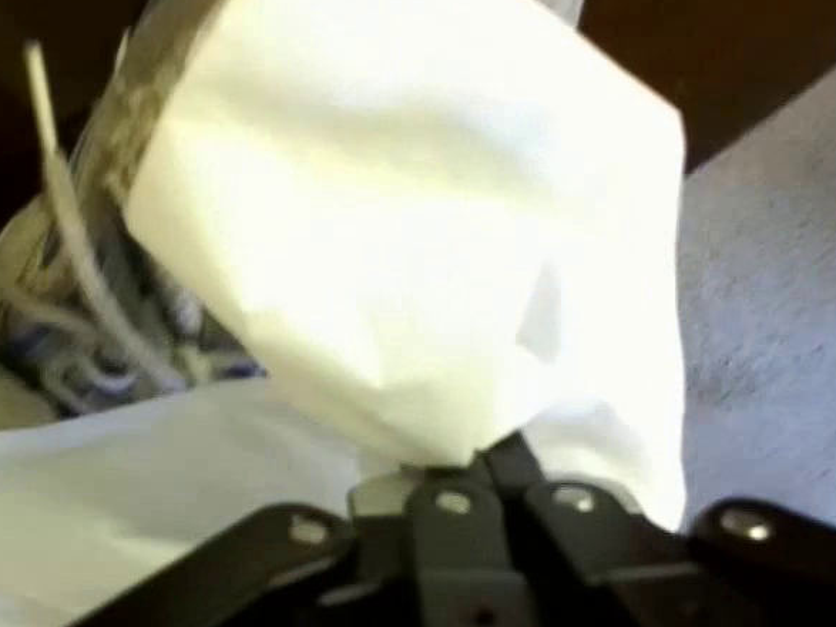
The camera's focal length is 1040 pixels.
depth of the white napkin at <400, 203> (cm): 14.6
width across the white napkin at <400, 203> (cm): 8.7
